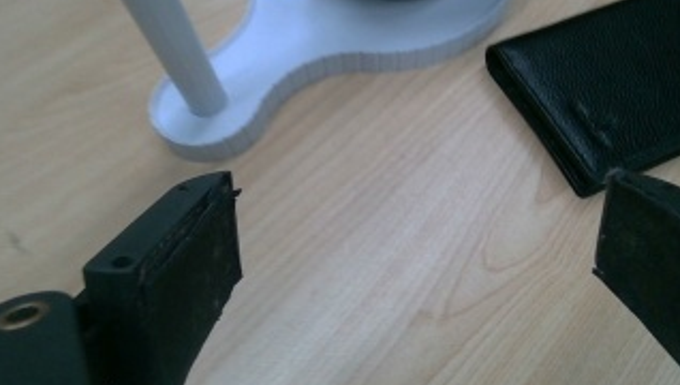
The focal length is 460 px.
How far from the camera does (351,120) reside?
0.24 m

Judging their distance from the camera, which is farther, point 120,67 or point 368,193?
point 120,67

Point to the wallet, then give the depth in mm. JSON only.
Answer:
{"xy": [663, 63], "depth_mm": 223}

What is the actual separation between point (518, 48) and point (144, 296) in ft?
0.73

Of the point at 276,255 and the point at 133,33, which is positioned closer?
the point at 276,255

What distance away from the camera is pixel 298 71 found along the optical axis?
0.24 meters

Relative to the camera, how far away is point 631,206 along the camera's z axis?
0.08 metres

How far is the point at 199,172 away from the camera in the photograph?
0.23 metres

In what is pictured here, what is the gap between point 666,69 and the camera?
22.2cm

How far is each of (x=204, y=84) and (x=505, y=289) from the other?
0.16 metres

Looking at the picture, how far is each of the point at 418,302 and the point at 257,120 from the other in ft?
0.38

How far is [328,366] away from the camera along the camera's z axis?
189mm

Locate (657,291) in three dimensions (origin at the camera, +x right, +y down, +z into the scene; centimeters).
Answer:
(5.7, 1.8, 8.0)

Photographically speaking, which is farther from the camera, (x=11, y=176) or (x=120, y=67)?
(x=120, y=67)

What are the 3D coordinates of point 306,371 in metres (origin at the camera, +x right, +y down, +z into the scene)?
(-0.013, 0.071, 0.189)

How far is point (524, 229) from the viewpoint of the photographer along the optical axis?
0.21 meters

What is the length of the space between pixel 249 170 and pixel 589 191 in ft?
0.53

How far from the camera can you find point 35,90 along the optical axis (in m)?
0.27
